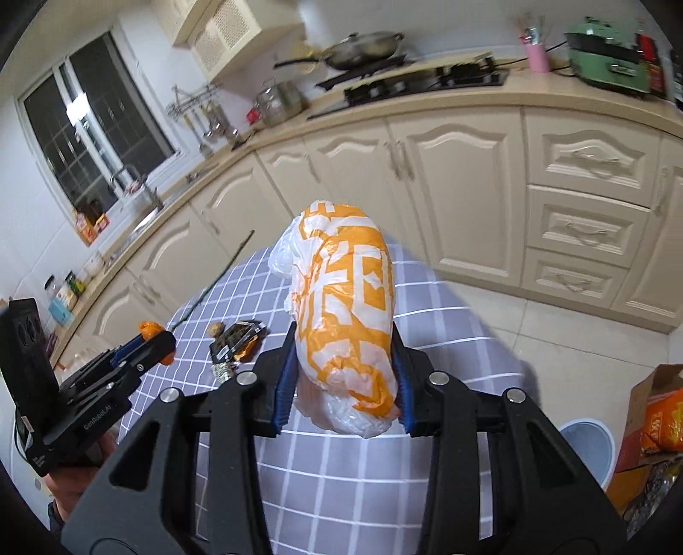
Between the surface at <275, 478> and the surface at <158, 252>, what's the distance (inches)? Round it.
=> About 45 inches, straight-line.
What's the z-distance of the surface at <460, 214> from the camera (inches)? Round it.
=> About 32 inches.
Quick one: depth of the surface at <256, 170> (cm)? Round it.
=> 128 centimetres from the camera.
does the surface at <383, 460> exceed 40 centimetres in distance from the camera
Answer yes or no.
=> no
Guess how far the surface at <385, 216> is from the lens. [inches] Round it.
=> Depth: 41 inches.
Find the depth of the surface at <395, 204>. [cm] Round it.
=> About 96 centimetres.
